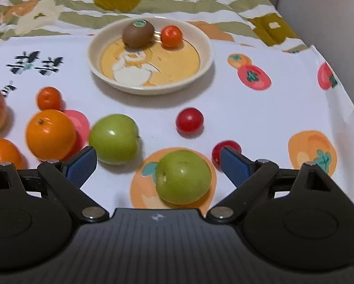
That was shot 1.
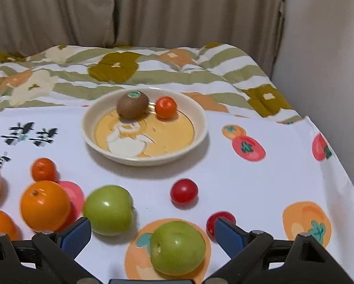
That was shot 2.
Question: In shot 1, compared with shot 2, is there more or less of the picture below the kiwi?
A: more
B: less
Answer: A

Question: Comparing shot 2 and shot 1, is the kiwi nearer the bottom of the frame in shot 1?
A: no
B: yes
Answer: A

